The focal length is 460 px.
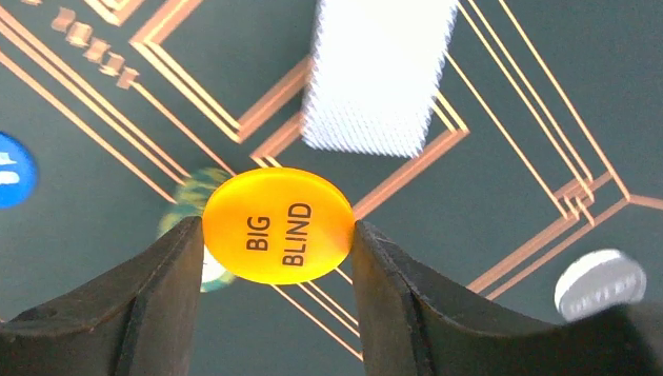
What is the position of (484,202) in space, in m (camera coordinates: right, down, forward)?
(0.100, 0.009, 0.314)

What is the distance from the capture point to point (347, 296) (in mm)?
330

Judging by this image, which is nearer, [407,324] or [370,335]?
[407,324]

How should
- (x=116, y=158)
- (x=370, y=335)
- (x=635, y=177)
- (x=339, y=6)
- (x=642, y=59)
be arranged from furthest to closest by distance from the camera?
(x=635, y=177) → (x=642, y=59) → (x=116, y=158) → (x=339, y=6) → (x=370, y=335)

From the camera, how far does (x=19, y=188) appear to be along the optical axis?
25.1 cm

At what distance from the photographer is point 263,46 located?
245mm

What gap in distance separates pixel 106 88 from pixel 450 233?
236 millimetres

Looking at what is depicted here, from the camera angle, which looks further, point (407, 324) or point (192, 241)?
point (192, 241)

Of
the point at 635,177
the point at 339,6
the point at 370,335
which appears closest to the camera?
the point at 370,335

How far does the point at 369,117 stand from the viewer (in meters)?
0.243

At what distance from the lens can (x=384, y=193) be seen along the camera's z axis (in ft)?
0.979

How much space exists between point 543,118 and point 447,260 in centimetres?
11.2

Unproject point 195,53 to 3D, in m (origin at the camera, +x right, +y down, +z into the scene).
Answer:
(-0.074, -0.073, 0.240)

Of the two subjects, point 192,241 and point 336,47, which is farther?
point 336,47

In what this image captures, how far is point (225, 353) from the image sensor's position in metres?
0.334

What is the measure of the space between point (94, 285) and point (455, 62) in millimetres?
235

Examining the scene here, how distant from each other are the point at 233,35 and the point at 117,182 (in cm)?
11.2

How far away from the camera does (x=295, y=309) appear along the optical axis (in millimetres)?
327

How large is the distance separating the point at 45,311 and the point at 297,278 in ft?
0.284

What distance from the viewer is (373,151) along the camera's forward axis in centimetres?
25.1

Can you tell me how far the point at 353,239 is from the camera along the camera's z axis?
0.139 meters

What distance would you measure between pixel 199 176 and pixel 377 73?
117 millimetres

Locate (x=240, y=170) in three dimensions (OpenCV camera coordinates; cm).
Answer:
(-5.6, -1.1, 27.4)
